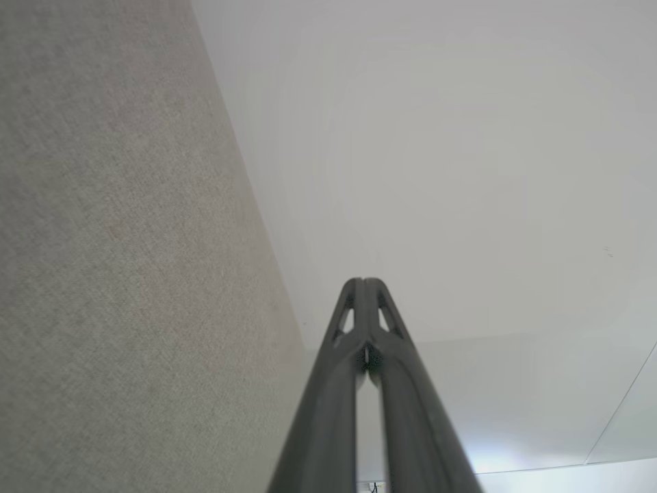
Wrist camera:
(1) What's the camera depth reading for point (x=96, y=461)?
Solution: 0.181 m
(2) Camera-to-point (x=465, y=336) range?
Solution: 0.805 m
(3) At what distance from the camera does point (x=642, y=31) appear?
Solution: 0.361 m
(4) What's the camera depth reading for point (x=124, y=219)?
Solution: 0.209 m
